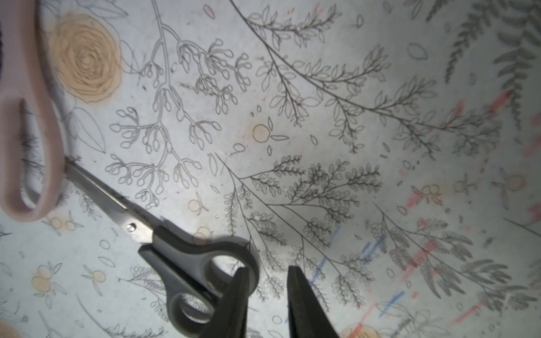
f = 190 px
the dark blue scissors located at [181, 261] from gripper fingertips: 2.1 inches
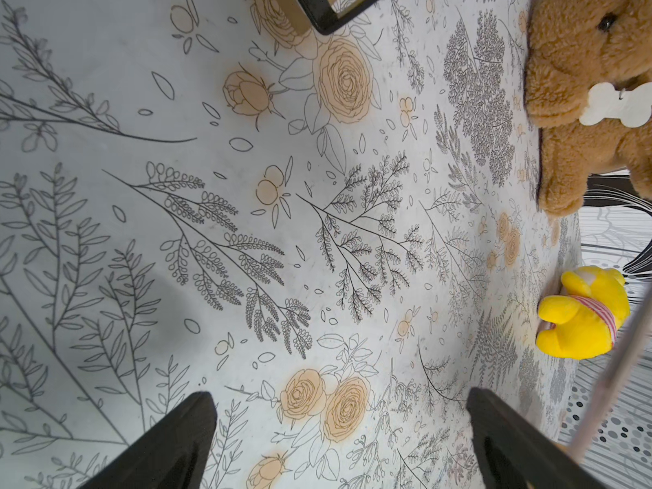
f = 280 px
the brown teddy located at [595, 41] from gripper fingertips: 13.6 inches
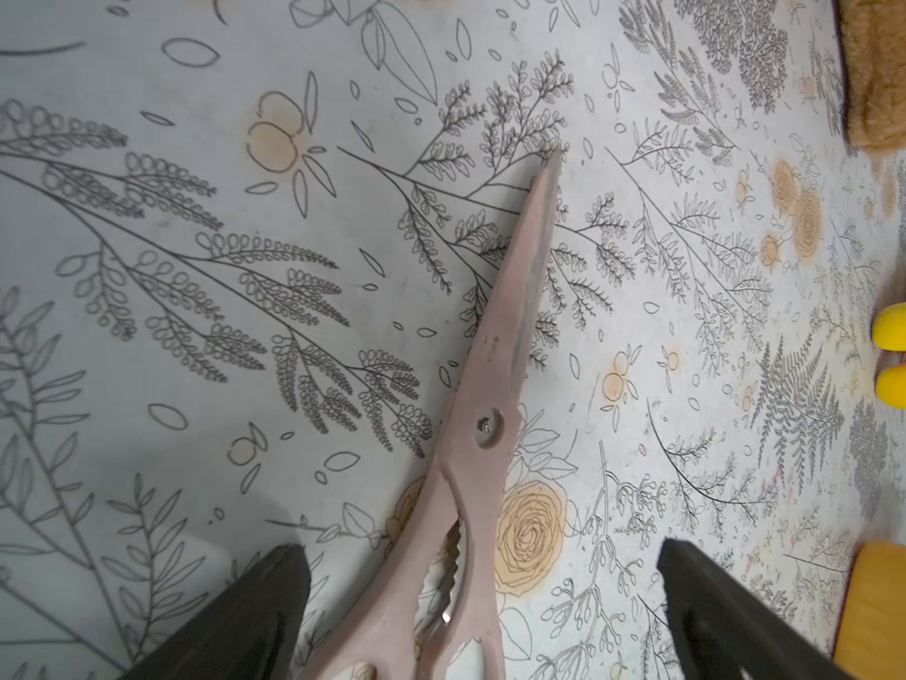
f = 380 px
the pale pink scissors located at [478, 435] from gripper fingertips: 1.2 inches
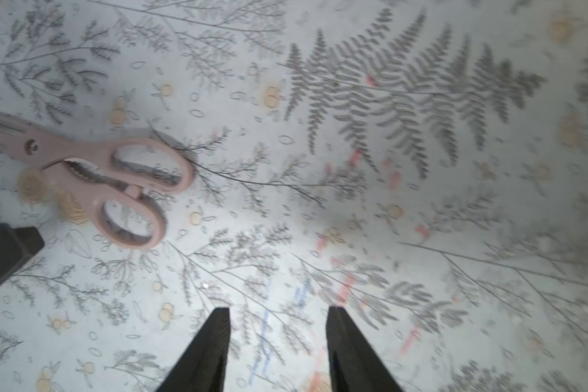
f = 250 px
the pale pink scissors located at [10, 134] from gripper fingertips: 9.8 inches
